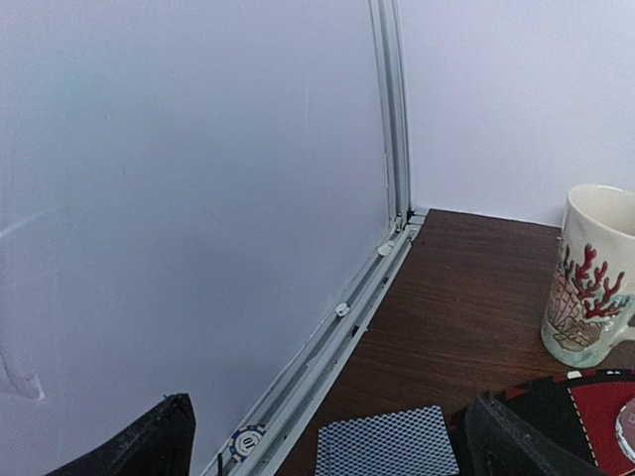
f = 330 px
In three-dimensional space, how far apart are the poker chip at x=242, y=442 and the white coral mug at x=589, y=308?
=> Best guess: 312 millimeters.
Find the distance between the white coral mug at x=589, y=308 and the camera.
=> The camera is 192 millimeters from the white coral mug at x=589, y=308.
